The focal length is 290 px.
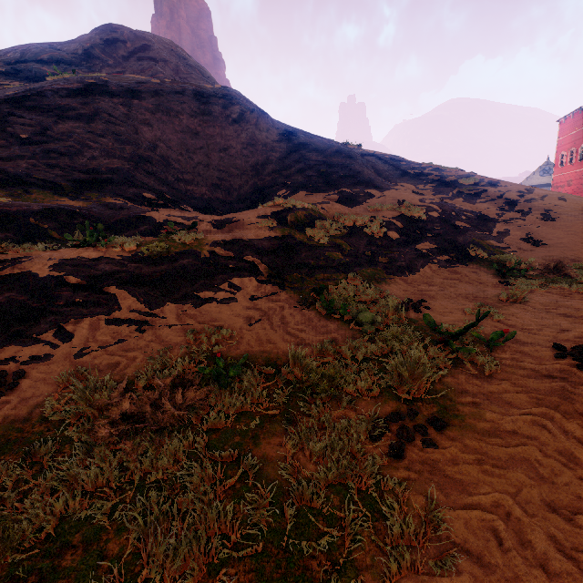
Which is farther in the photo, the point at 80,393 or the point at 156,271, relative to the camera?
the point at 156,271

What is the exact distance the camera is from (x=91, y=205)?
861cm

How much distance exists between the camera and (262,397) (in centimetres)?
340

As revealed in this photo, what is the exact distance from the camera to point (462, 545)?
1851 mm

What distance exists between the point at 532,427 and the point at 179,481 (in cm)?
323

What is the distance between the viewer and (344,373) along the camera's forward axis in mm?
3875

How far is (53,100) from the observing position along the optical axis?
11805mm

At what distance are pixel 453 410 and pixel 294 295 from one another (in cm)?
394

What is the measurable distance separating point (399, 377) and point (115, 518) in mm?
3059

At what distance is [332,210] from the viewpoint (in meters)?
11.9

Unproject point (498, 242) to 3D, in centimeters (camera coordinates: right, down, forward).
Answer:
(758, -178, 1066)

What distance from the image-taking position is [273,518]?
2.08 meters

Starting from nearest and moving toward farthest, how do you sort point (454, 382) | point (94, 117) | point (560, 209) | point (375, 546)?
1. point (375, 546)
2. point (454, 382)
3. point (94, 117)
4. point (560, 209)

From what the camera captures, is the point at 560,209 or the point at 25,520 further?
the point at 560,209

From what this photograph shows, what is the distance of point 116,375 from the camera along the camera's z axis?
3.95 metres

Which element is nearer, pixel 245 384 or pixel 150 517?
pixel 150 517

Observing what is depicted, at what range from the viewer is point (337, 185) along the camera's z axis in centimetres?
1480

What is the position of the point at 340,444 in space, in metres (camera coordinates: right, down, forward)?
(0.43, 1.34, 2.54)

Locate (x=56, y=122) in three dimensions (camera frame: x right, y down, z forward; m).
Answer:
(-8.91, -6.39, 11.03)

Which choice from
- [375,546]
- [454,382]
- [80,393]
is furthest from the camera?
[454,382]

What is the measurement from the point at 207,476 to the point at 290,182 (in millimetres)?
14053

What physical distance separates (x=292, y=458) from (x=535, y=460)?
202cm

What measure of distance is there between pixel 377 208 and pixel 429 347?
9.11m
